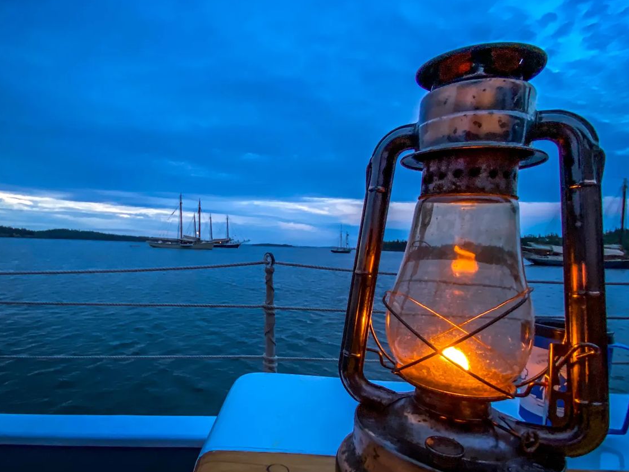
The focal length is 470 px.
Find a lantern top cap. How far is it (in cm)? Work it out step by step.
Pixel: (483, 63)
Endpoints: (417, 72), (547, 54)
Apparent size = √((547 − 417)² + (72 − 54)²) = 131 px
Physical size ≈ 7.5 cm
Depth = focal length × physical size ÷ apparent size = 470 × 7.5 ÷ 131 = 26.9 cm
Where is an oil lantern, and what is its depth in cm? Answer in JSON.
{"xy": [477, 323], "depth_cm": 29.3}
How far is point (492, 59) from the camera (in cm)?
26.9
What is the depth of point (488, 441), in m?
0.274
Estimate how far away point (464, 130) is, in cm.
26.1
